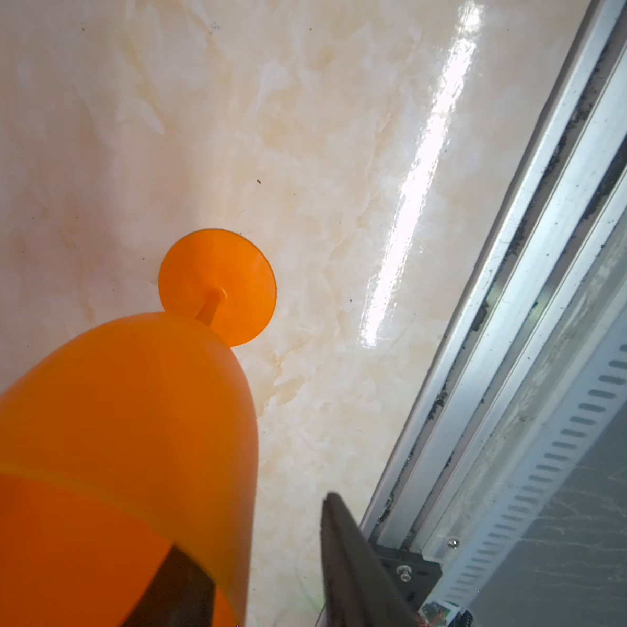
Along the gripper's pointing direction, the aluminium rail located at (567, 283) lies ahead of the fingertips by 128 millimetres.
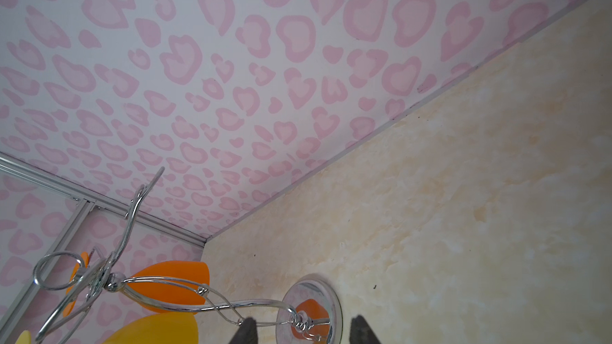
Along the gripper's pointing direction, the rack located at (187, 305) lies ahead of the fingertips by 159 millimetres.
